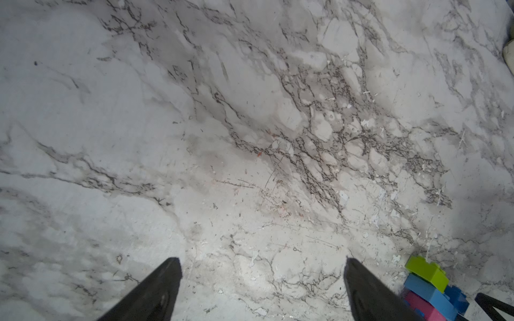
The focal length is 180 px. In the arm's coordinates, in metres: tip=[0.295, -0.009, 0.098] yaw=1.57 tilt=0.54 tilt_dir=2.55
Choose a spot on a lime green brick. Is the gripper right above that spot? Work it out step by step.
Lime green brick: pixel (431, 272)
Spot straight below the gripper: (231, 215)
Offset right in the image ~ 0.252 m
Offset up in the image ~ -0.086 m
Image right, in the arm's axes = (cos(yaw), sin(yaw)) = (cos(1.57), sin(1.57)) = (0.001, 1.000)
Image up, in the arm's axes = (-sin(yaw), cos(yaw)) = (-1.000, 0.001)
Move = offset right * image right + offset up * image up = 0.252 * (0.001, 1.000) + (-0.086) * (-1.000, 0.001) = (0.086, 0.252) m
Target = tip + move = (0.295, -0.009) + (0.086, 0.252) = (0.381, 0.243) m
Length of the move = sqrt(0.086**2 + 0.252**2) = 0.266 m
Lined up (within 0.02 m)? 0.266 >= 0.02, so no
